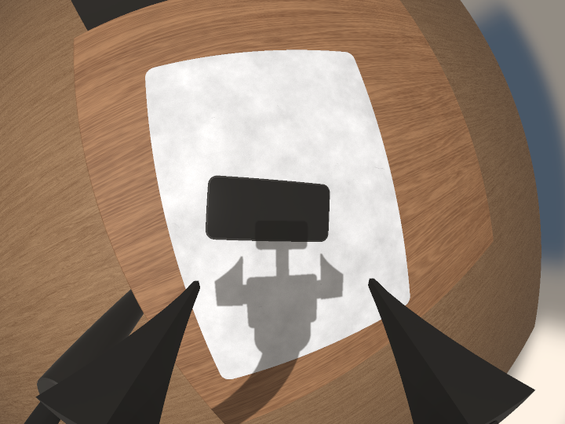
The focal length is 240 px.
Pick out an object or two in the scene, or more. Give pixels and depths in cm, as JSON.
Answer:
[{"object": "phone", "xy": [266, 210], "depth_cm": 28.8}]

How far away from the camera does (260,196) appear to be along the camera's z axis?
286mm

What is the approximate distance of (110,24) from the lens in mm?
230

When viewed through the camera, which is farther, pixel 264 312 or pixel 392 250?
pixel 392 250

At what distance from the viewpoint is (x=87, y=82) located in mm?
228

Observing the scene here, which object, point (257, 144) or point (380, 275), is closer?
point (257, 144)

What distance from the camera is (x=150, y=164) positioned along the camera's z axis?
25.8 cm

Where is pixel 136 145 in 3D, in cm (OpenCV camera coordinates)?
(-18.0, -8.1, 25.3)

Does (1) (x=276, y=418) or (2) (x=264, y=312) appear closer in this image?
(2) (x=264, y=312)

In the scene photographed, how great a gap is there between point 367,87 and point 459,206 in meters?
0.300

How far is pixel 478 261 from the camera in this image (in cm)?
174.4

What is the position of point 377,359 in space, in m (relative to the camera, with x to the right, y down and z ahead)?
(0.665, 1.035, 1.397)

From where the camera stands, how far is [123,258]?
9.71 inches

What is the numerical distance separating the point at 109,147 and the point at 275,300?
0.290 metres

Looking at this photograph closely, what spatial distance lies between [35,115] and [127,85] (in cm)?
145.3

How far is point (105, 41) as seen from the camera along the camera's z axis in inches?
9.09

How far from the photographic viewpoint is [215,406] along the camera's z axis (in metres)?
0.269

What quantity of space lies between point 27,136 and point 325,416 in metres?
2.689
